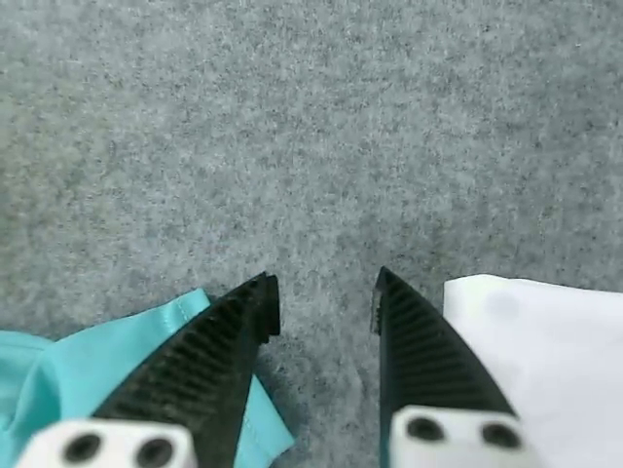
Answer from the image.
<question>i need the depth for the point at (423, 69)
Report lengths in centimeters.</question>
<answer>18.6 cm.</answer>
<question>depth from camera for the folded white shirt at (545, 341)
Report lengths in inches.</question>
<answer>Roughly 6.1 in from the viewpoint.</answer>
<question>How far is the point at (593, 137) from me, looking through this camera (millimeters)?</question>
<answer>Approximately 183 mm.</answer>
